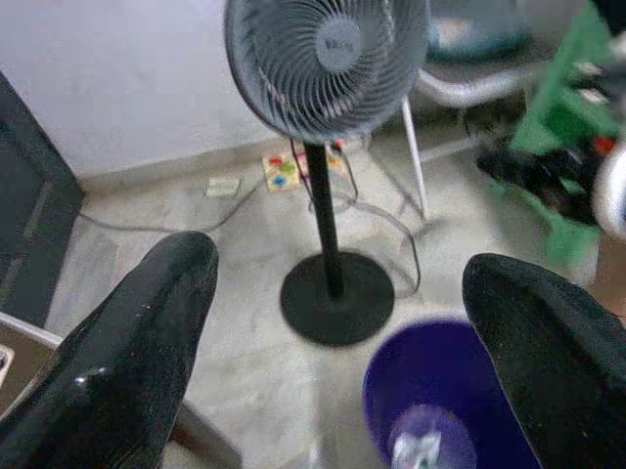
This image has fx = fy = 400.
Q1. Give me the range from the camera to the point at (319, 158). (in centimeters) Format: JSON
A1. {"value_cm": 70.1}

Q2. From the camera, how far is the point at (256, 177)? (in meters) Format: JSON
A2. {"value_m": 1.343}

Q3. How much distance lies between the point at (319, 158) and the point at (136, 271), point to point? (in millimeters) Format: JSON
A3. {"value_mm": 641}

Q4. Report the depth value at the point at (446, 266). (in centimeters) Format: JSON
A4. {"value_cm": 103.8}

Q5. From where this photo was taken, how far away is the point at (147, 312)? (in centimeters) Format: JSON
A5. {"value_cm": 6.4}

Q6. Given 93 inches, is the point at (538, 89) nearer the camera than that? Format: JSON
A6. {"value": true}

